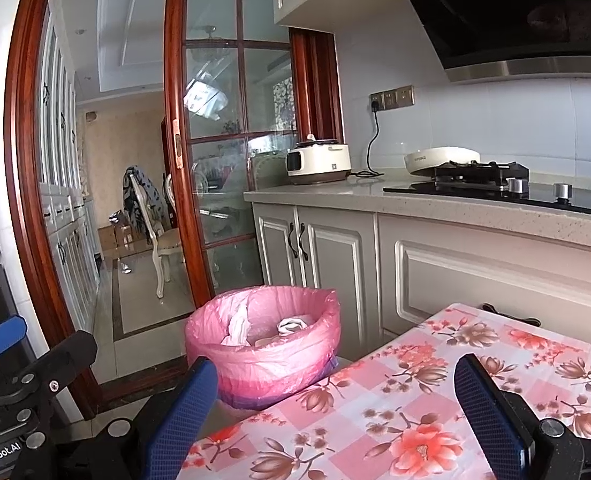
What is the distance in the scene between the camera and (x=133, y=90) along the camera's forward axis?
4307 millimetres

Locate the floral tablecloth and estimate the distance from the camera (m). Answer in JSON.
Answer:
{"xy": [442, 455], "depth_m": 0.265}

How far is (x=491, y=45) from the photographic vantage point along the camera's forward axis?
30.43 inches

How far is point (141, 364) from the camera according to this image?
1635 millimetres

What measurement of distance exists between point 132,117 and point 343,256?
17.925 ft

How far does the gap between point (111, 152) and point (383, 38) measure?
5094 millimetres

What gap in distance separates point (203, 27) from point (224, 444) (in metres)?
1.704

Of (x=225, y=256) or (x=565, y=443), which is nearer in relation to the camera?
(x=565, y=443)

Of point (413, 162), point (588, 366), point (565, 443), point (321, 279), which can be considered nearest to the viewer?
point (565, 443)

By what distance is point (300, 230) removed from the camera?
1138 mm

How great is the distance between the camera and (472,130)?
1.059 metres

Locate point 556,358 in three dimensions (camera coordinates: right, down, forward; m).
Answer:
(0.387, 0.171, 0.356)

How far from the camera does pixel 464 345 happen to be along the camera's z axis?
1.490 ft

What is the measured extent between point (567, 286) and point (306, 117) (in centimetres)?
150.9

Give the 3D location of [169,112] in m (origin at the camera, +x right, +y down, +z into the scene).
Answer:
(-0.574, -0.577, 1.333)

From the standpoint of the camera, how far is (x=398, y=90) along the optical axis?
4.317 feet

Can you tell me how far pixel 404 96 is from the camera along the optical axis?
129.4 centimetres

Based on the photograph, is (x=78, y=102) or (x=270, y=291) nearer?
(x=270, y=291)
